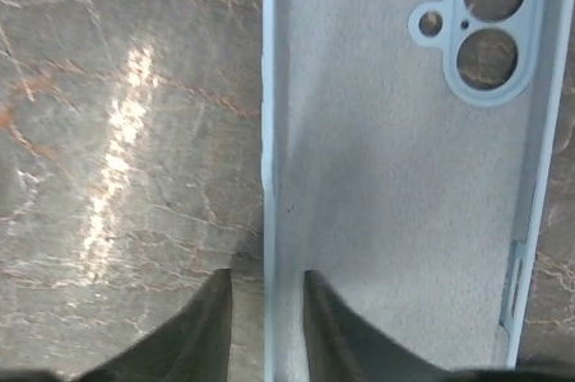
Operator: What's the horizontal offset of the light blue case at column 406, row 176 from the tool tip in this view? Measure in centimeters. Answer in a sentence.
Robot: Seen from the wrist camera, the light blue case is offset from the fingertips by 4.1 cm to the right.
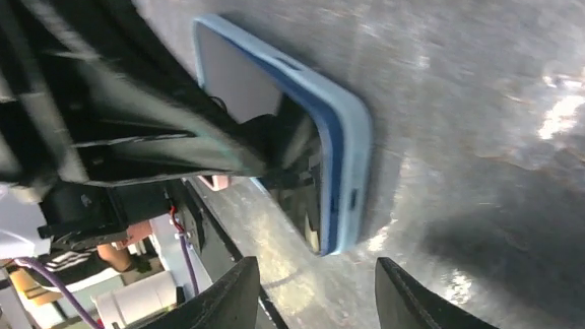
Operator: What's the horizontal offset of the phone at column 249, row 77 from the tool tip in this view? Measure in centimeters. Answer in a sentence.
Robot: Seen from the wrist camera, the phone is offset from the fingertips by 3.1 cm to the left.
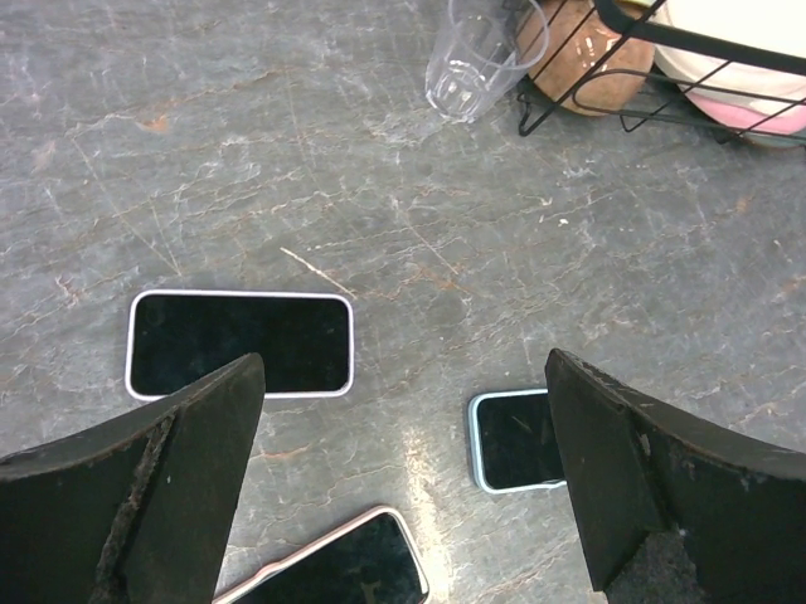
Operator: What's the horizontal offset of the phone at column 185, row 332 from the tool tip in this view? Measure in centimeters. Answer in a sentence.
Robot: Seen from the wrist camera, the phone at column 185, row 332 is offset from the fingertips by 15.2 cm to the left.
